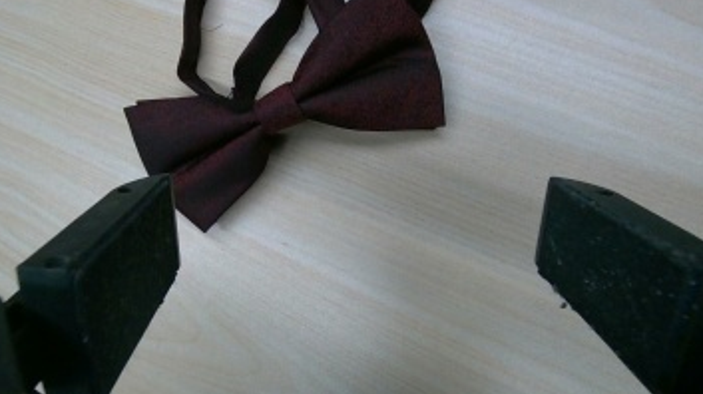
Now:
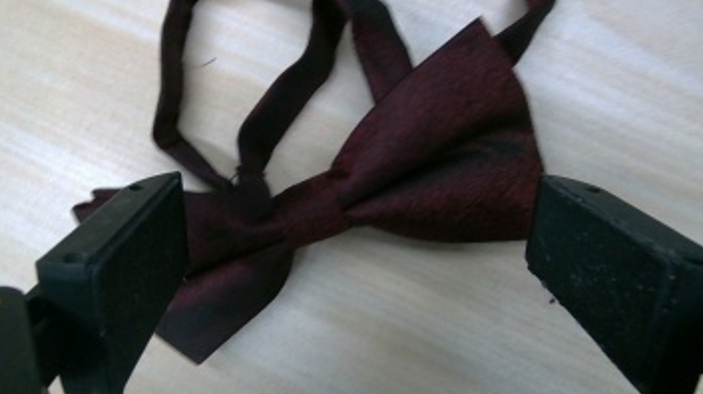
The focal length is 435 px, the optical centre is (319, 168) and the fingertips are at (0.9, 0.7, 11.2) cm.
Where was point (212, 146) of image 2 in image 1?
[219, 83]
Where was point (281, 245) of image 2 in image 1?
[258, 128]
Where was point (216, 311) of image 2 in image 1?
[215, 185]
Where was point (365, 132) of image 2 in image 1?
[310, 50]
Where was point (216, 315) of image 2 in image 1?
[216, 187]
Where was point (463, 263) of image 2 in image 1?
[393, 153]
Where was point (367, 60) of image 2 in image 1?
[316, 10]
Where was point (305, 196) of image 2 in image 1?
[274, 96]
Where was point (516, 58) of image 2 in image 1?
[425, 6]
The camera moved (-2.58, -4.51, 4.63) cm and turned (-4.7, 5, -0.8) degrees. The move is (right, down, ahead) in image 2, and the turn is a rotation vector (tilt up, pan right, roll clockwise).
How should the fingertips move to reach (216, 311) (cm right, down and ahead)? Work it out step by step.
Match in image 1: (215, 185)
Lens distortion: small
With the camera's turn undone = (215, 185) rotated by (4.7, -5, 0.8) degrees = (174, 147)
Parallax in y = 147 − 311 = -164 px
Pixels from centre = 147 − 168 = -21 px
Depth = (focal length × move down − pixels from centre × move ahead) ÷ parallax = (435 × (-4.51) − (-21) × 4.63) ÷ (-164) = (-1961.85 − (-97.23)) ÷ (-164) = -1864.62 ÷ (-164) = 11.4 cm
Right of the camera = (x − centre x) × depth ÷ focal length = (216 − 319) × 11.4 ÷ 435 = -2.7 cm
Down from the camera = (y − centre y) × depth ÷ focal length = (311 − 168) × 11.4 ÷ 435 = 3.7 cm
Offset = (right, down, depth) − fingertips = (-2.7, 3.7, 11.4) − (0.9, 0.7, 11.2) = (-3.6, 3.0, 0.2) cm
Between the fingers? no
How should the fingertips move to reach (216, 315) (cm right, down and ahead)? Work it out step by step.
Match in image 1: (216, 187)
Lens distortion: small
With the camera's turn undone = (216, 187) rotated by (4.7, -5, 0.8) degrees = (175, 150)
Parallax in y = 150 − 315 = -165 px
Pixels from centre = 150 − 168 = -18 px
Depth = (focal length × move down − pixels from centre × move ahead) ÷ parallax = (435 × (-4.51) − (-18) × 4.63) ÷ (-165) = (-1961.85 − (-83.34)) ÷ (-165) = -1878.51 ÷ (-165) = 11.4 cm
Right of the camera = (x − centre x) × depth ÷ focal length = (216 − 319) × 11.4 ÷ 435 = -2.7 cm
Down from the camera = (y − centre y) × depth ÷ focal length = (315 − 168) × 11.4 ÷ 435 = 3.9 cm
Offset = (right, down, depth) − fingertips = (-2.7, 3.9, 11.4) − (0.9, 0.7, 11.2) = (-3.6, 3.2, 0.2) cm
Between the fingers? no
